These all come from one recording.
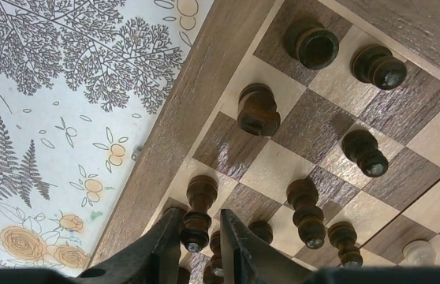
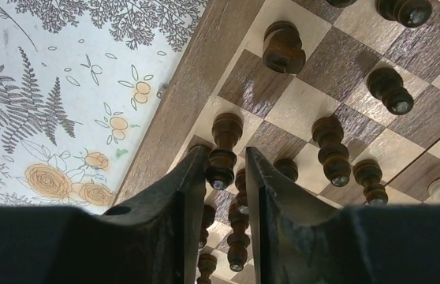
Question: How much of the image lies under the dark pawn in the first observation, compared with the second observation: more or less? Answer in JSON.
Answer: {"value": "less"}

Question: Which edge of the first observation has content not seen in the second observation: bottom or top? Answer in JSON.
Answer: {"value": "top"}

